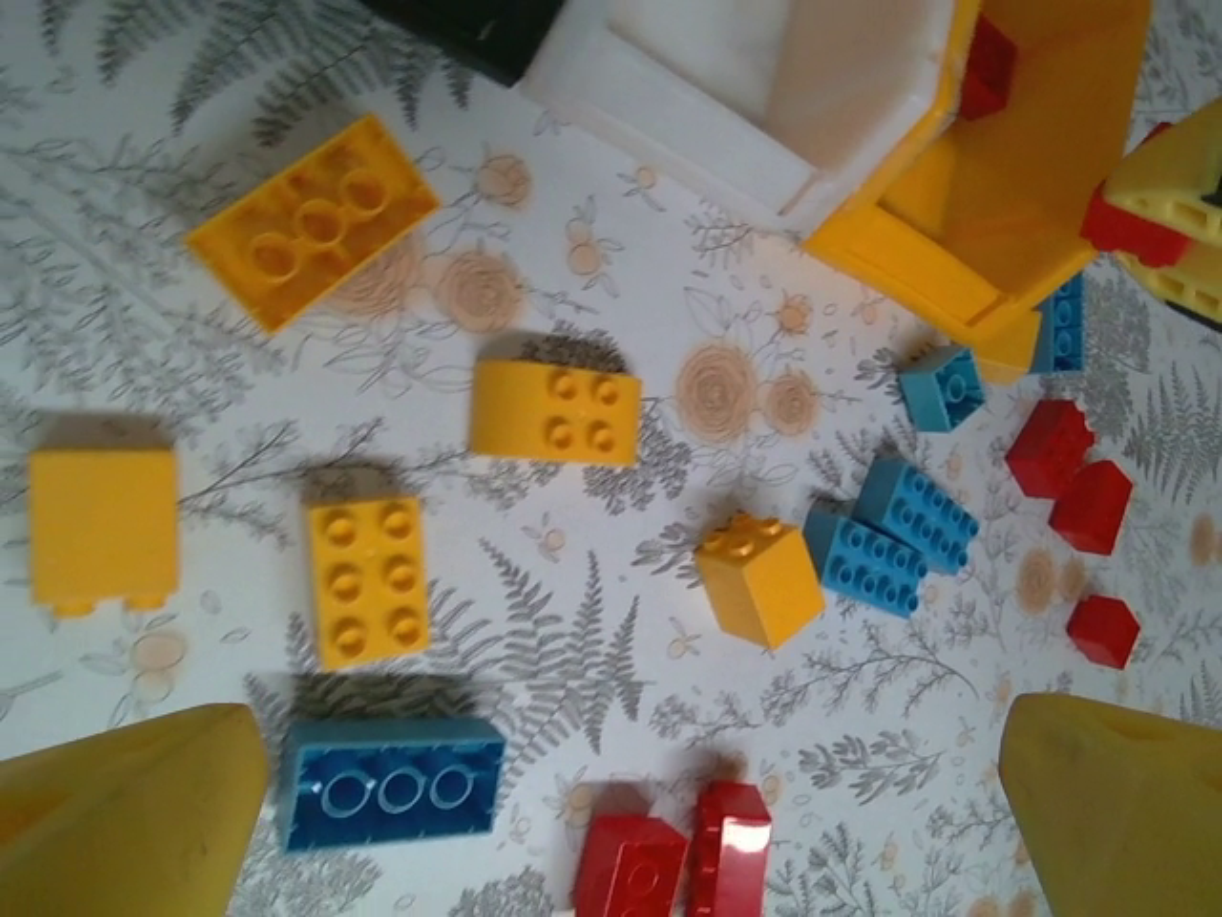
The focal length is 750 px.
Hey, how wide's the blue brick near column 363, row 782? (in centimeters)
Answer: 3 centimeters
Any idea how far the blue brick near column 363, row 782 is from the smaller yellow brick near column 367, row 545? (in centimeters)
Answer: 7 centimeters
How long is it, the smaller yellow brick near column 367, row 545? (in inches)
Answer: 2 inches
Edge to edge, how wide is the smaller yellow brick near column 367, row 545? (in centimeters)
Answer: 3 centimeters
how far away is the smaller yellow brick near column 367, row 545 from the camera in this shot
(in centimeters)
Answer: 22 centimeters
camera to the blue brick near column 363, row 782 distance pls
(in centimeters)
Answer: 22 centimeters
